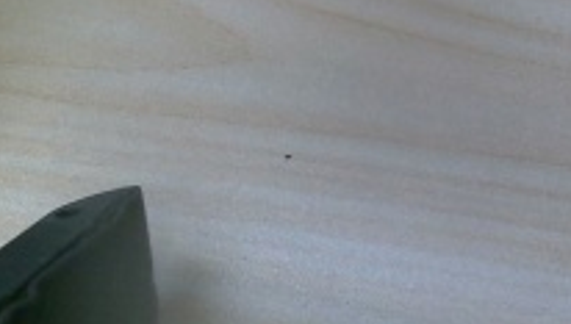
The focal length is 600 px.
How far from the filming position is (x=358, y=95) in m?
0.116

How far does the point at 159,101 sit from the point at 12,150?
0.091 ft

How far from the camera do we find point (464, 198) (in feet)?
0.338

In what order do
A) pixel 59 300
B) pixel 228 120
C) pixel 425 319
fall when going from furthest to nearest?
1. pixel 228 120
2. pixel 425 319
3. pixel 59 300

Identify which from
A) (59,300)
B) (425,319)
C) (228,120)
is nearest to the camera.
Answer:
(59,300)

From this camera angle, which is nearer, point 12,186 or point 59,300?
point 59,300

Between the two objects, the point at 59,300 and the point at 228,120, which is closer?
the point at 59,300

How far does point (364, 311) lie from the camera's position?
0.318 ft

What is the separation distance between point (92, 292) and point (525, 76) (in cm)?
8.4

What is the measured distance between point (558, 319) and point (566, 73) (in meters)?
0.049

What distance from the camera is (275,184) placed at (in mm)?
110

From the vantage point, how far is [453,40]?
119 mm

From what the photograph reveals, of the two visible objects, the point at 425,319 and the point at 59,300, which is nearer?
the point at 59,300

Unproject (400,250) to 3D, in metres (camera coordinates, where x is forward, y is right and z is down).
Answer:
(0.101, 0.020, 0.015)

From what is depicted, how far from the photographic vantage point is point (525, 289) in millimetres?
93

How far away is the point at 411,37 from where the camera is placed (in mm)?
121

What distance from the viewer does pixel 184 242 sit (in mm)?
108

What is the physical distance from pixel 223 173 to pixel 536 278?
0.058 metres

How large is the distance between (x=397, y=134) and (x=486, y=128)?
0.017 meters

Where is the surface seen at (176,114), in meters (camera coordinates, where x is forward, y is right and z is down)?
(0.120, -0.020, -0.009)

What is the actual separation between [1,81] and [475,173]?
0.309 feet

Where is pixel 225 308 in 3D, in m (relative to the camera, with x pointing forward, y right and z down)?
(0.101, -0.009, 0.024)

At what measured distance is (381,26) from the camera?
12.3cm
